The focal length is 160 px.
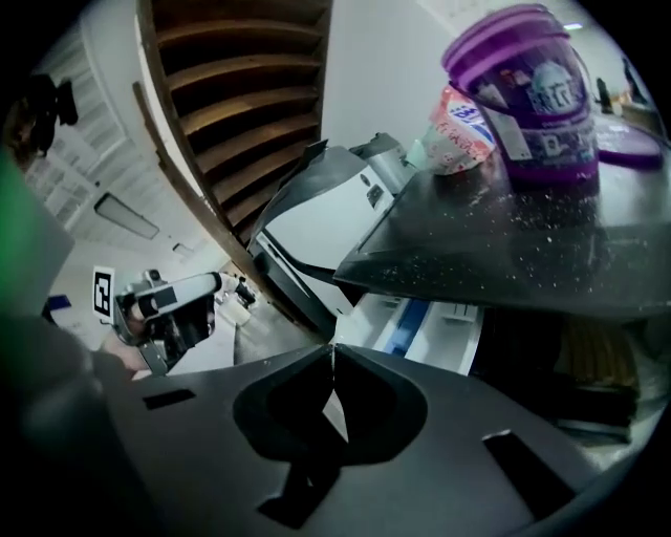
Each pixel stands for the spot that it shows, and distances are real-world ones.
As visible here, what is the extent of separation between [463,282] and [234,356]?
3.34m

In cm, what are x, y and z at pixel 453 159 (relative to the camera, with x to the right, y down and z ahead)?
(22.5, -20.2, 22.0)

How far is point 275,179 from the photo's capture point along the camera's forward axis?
1.44m

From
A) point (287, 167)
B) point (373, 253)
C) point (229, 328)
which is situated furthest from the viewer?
point (229, 328)

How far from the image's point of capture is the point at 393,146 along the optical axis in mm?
865

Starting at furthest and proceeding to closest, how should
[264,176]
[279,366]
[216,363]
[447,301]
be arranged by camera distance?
[216,363] > [264,176] > [447,301] > [279,366]

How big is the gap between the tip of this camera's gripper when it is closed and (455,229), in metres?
0.17

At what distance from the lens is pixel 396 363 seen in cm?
7.0

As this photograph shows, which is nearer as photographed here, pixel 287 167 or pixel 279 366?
pixel 279 366

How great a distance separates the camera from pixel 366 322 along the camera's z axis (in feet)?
0.74

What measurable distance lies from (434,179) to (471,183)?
5.00 inches

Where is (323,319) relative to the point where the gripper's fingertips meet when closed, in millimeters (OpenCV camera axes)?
(-47, 220, 700)

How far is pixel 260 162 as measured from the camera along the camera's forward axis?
45.69 inches

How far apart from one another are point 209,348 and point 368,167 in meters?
3.15

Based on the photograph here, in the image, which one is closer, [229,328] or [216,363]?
[216,363]

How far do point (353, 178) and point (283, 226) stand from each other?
0.28m

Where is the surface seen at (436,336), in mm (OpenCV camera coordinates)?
(112, 75, 147)

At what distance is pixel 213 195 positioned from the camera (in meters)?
0.93

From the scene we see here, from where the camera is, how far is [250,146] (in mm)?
920

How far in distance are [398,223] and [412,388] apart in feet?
0.76

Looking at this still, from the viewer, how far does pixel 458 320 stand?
144 millimetres

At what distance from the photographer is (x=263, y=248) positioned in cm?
62.7

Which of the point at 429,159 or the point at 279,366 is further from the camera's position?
the point at 429,159

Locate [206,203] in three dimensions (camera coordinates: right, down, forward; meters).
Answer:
(-1.130, -0.562, 1.122)

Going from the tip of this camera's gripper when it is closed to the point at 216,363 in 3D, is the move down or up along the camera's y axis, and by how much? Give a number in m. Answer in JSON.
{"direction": "down", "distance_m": 1.411}

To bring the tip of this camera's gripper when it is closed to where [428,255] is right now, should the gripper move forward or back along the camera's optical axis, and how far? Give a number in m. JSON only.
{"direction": "forward", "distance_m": 0.034}

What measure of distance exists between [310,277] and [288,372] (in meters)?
0.52
